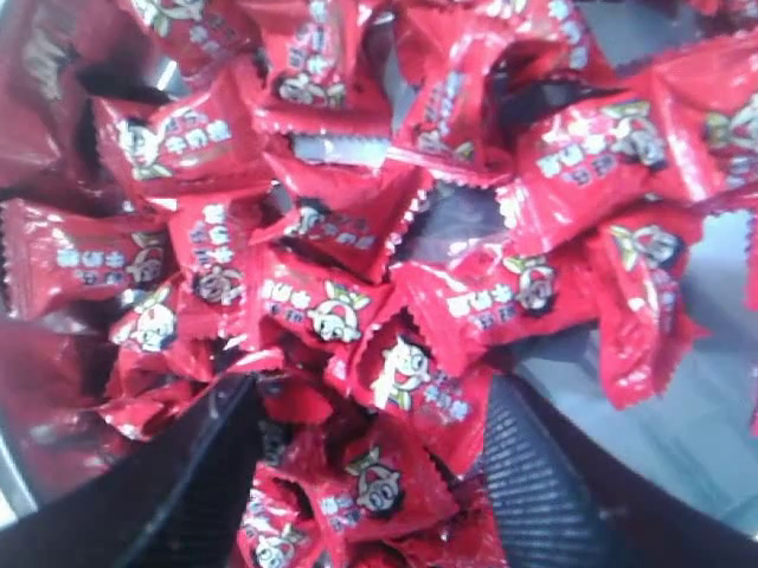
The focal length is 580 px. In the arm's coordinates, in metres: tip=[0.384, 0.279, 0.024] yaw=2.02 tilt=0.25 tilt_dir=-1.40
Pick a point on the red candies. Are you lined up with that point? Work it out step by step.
Red candies: at (342, 314)
Spot straight below the gripper: (389, 382)
Gap right in the picture ≈ -0.011 m
Gap up in the picture ≈ 0.016 m
Picture right, in the arm's axes = (cos(yaw), sin(yaw)) = (cos(2.02), sin(2.02)) = (-0.434, 0.901)
Picture up, in the arm's axes = (-sin(yaw), cos(yaw)) = (-0.901, -0.434)
Move = gap right × picture right + gap up × picture up = -0.011 × (-0.434, 0.901) + 0.016 × (-0.901, -0.434) = (-0.010, -0.017) m
Goal = tip + move = (0.384, 0.279) + (-0.010, -0.017) = (0.374, 0.262) m
Distance to move = √((-0.010)² + (-0.017)²) = 0.01972 m
Lined up (within 0.02 m)? 0.01972 < 0.02, so yes
